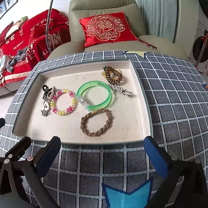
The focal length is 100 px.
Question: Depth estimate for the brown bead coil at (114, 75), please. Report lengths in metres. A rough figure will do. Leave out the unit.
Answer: 0.25

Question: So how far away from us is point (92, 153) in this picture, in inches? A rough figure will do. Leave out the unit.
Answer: 6

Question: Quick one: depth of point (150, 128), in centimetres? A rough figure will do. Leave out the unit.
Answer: 13

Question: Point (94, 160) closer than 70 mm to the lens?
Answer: no

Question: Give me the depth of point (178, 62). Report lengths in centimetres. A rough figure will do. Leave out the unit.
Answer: 29

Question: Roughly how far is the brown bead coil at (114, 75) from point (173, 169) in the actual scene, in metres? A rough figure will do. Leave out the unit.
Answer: 0.24

